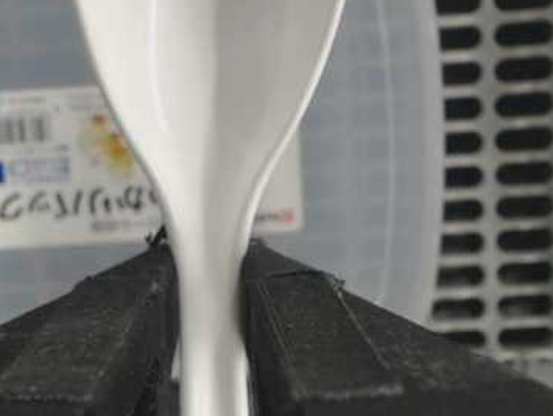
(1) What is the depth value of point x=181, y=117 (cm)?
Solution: About 16.5 cm.
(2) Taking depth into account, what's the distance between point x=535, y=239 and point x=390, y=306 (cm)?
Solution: About 11.1 cm.
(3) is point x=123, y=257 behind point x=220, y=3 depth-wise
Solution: Yes.
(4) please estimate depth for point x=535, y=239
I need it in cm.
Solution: About 43.5 cm.
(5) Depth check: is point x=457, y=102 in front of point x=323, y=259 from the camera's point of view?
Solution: No.
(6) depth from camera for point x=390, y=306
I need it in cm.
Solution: About 35.2 cm.
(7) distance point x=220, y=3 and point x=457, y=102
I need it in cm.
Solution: About 26.6 cm.
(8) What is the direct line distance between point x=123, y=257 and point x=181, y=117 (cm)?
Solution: About 18.1 cm.
